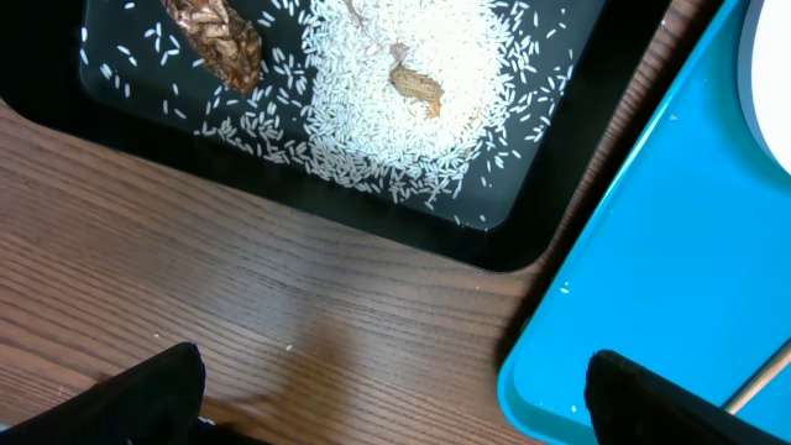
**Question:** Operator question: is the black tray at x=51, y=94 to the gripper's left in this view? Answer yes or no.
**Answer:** Yes

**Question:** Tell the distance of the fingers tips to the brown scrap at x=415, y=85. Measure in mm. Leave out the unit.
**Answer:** 149

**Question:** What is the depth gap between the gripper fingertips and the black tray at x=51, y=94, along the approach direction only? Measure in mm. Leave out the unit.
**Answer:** 129

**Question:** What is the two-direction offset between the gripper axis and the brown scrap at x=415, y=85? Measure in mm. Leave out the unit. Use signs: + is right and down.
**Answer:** 10, -45

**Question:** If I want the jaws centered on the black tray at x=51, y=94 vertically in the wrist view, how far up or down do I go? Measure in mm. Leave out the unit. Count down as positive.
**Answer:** -44

